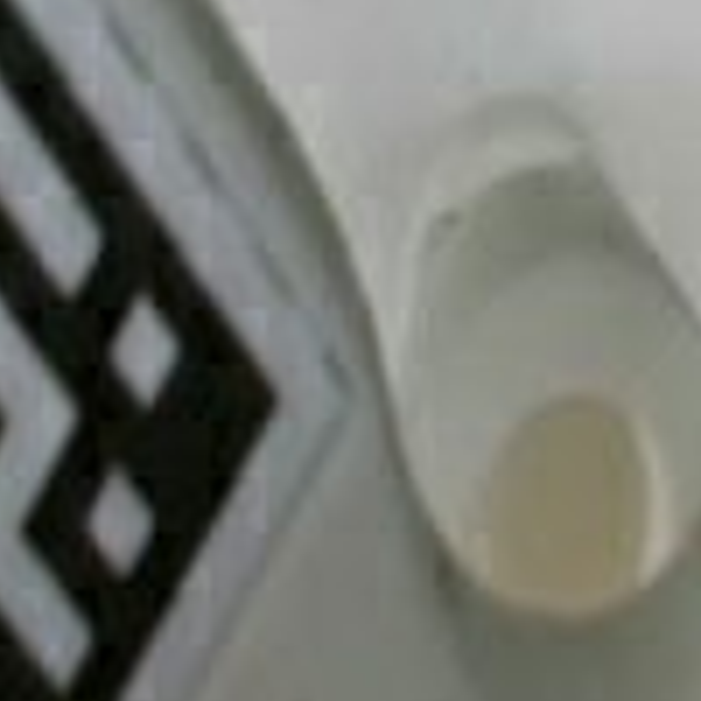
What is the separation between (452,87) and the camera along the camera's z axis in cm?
20.6

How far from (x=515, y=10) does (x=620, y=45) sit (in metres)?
0.020

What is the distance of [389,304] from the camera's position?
0.210m

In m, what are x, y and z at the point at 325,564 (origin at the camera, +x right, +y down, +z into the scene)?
(-0.001, 0.007, 0.063)

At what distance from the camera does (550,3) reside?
202mm

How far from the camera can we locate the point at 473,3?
0.668 ft

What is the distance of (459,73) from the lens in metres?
0.205

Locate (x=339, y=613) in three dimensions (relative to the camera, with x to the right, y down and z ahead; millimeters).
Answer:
(-1, 8, 63)

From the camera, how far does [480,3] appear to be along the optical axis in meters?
0.203

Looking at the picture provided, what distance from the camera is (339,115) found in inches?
8.17

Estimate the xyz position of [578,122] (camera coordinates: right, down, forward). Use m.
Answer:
(0.042, -0.024, 0.204)

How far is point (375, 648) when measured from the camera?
6.4 centimetres

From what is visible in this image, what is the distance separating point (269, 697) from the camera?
0.064m
